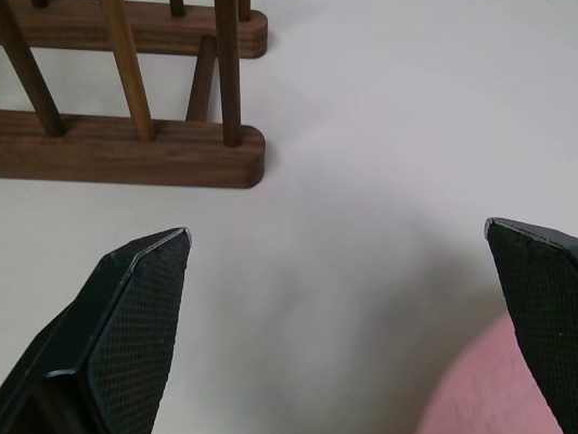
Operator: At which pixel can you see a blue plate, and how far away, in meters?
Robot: not visible
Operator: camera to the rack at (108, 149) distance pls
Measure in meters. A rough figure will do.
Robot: 0.18
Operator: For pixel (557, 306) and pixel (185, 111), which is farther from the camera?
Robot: pixel (185, 111)
